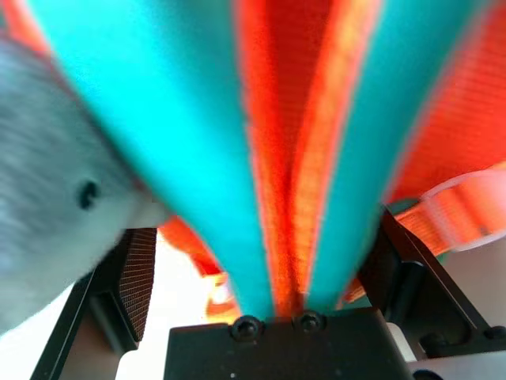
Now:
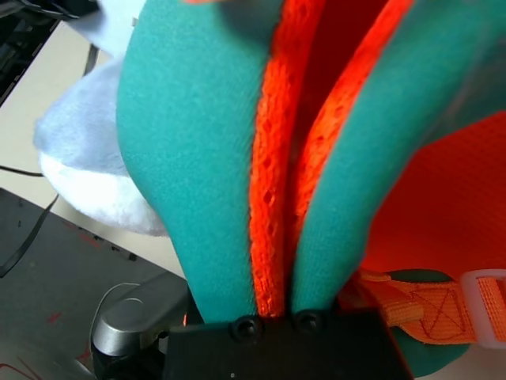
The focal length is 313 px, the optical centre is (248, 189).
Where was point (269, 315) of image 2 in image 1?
moved
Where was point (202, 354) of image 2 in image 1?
on the gripper
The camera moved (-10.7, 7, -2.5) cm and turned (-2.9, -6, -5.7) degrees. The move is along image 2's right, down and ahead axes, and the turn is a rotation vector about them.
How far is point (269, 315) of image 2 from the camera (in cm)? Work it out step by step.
Same point in image 1: it moved, so can't triangulate
Depth by eye: about 7.5 cm
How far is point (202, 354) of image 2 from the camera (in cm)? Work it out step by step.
Same point in image 1: it moves with the camera, so can't triangulate
Depth by eye: about 6.7 cm
